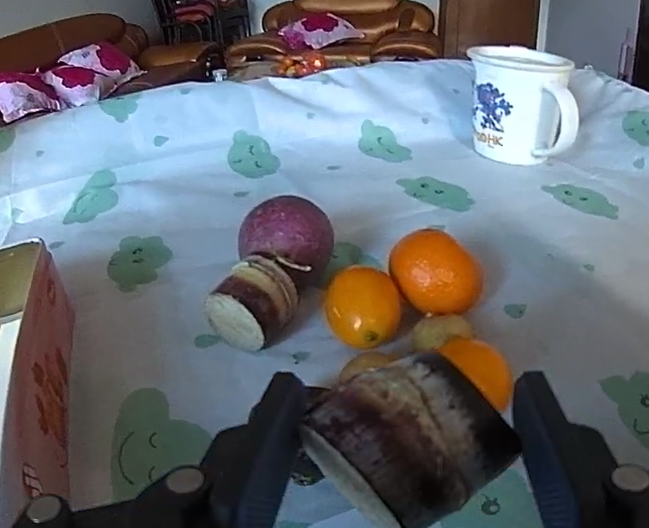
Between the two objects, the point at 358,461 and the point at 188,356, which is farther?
the point at 188,356

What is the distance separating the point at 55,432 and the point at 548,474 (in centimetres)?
18.7

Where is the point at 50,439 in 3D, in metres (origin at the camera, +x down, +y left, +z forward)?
(0.069, 0.114, 0.172)

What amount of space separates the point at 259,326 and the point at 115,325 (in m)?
0.094

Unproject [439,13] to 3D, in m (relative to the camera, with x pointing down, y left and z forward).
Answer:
(-2.152, -0.915, 3.808)

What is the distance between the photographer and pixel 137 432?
0.191 metres

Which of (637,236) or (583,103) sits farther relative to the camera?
(583,103)

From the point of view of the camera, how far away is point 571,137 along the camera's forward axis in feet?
1.217

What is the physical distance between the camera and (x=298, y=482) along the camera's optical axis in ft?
0.551

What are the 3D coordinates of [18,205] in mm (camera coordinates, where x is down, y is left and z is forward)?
(-49, 271, 376)

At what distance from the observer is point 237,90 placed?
458mm

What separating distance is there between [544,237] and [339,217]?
0.457ft

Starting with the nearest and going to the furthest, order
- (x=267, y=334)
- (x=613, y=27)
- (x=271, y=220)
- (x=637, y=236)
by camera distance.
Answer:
(x=267, y=334)
(x=271, y=220)
(x=637, y=236)
(x=613, y=27)

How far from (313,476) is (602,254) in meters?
0.235

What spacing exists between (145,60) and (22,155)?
329.4 centimetres

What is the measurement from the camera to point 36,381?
7.03 inches

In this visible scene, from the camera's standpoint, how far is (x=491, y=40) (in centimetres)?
384.5

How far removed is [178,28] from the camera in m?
3.693

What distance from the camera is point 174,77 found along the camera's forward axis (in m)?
2.864

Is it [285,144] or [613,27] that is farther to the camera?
[613,27]

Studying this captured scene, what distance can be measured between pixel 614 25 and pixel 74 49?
3293 mm

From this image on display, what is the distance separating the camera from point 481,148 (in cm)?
43.6

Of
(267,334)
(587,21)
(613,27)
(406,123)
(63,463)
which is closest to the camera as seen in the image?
(63,463)
